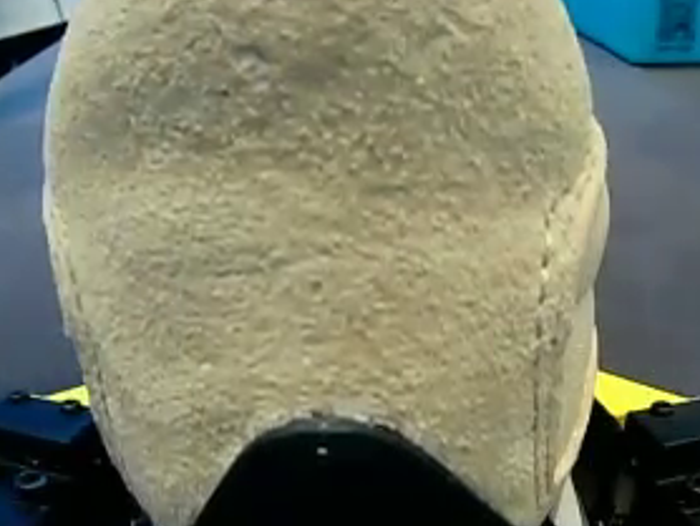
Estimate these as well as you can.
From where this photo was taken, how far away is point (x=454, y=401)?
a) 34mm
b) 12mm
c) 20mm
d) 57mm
d
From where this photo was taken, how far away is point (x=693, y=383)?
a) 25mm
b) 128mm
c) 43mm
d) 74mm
b
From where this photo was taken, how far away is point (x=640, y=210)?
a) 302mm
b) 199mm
b
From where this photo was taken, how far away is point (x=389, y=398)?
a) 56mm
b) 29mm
a
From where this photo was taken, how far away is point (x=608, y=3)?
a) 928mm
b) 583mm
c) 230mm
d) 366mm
d
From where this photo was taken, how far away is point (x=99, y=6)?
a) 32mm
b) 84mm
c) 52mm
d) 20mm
c
